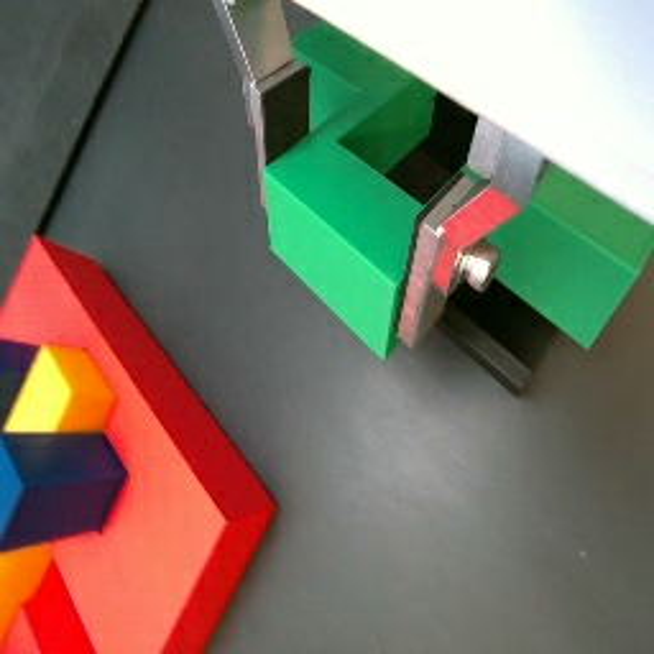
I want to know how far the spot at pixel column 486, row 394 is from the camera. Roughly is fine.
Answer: Somewhere near 8 inches.
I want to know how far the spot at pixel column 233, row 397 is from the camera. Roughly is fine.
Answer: Somewhere near 11 inches.
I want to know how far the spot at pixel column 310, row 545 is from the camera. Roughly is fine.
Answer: Somewhere near 9 inches.
